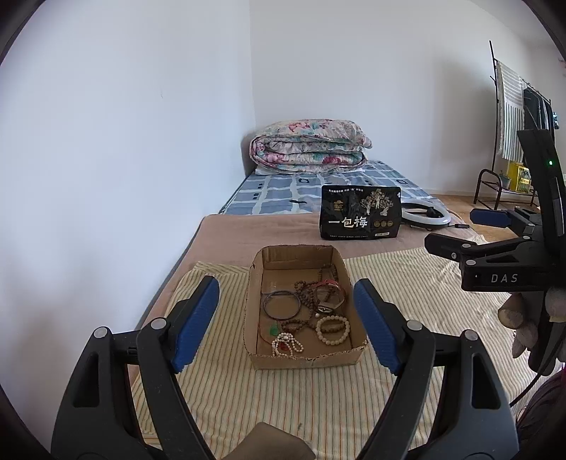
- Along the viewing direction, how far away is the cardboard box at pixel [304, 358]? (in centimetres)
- about 23.9 centimetres
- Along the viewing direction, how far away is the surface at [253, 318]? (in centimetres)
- about 33.6 centimetres
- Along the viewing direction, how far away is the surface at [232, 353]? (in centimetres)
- about 30.6 centimetres
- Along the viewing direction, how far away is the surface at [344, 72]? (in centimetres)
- about 139.9 centimetres
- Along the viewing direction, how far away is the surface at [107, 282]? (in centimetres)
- about 28.5 centimetres
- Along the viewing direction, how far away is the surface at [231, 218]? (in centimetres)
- about 74.0 centimetres
